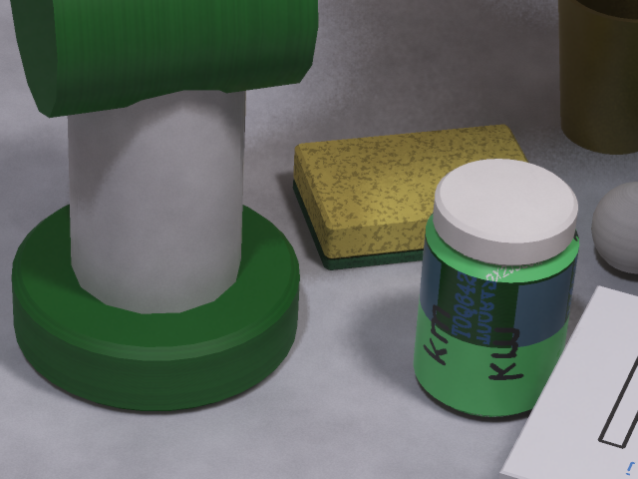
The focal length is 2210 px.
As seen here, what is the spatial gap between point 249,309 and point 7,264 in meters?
0.138

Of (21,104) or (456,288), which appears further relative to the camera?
(21,104)

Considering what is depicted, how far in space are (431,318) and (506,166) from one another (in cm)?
7.1

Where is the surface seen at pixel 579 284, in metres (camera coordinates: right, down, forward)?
(0.121, 0.021, 1.021)

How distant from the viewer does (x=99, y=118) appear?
883 mm

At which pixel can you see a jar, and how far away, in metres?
(495, 285), 0.894 metres

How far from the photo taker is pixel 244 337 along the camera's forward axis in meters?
0.927

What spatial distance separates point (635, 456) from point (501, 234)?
12.2cm

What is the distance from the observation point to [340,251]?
3.329 feet

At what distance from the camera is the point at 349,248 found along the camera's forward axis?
101.5cm

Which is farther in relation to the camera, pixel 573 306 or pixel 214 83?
pixel 573 306

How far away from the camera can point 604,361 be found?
2.779 feet

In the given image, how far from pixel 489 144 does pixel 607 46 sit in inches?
2.91

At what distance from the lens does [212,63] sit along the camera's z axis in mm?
856

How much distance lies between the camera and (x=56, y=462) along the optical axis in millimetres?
907

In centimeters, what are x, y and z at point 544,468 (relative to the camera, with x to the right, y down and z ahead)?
(8.1, 8.3, 79.6)

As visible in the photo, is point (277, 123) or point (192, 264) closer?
point (192, 264)

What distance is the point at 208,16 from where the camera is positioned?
842 mm
